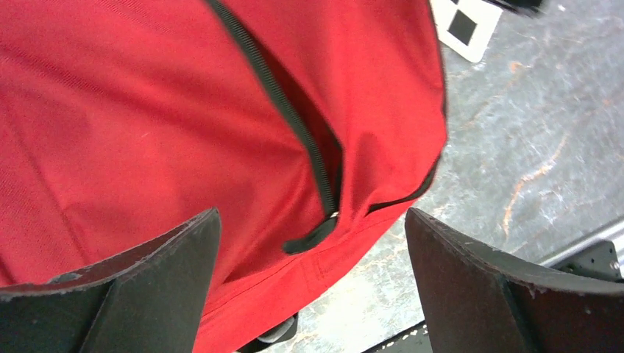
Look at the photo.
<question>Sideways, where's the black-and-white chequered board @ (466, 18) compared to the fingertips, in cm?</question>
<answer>19.4 cm to the right</answer>
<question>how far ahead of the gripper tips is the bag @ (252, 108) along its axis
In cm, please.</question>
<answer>approx. 9.0 cm</answer>
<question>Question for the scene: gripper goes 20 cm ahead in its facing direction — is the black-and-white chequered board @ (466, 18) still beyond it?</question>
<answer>yes</answer>
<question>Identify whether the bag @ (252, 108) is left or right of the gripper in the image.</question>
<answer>left</answer>
